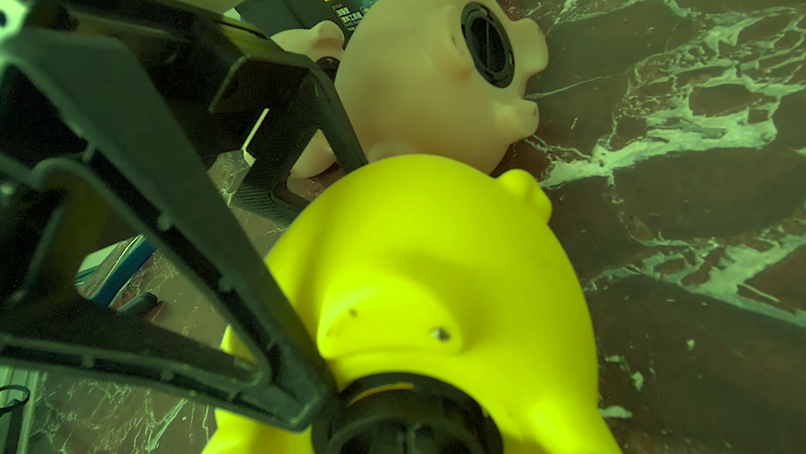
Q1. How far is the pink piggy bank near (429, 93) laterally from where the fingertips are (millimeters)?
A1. right by 11 millimetres

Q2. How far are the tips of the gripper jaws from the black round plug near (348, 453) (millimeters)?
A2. 13 millimetres

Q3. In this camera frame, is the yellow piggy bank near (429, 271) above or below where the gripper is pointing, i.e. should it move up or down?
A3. up

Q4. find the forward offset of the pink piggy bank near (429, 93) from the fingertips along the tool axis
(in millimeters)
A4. 127 millimetres

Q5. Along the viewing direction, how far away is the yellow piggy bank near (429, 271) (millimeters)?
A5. 90 millimetres

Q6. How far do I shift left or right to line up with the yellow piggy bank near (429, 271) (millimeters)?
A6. right by 5 millimetres

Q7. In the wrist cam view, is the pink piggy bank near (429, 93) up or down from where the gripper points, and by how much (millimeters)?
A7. up by 44 millimetres

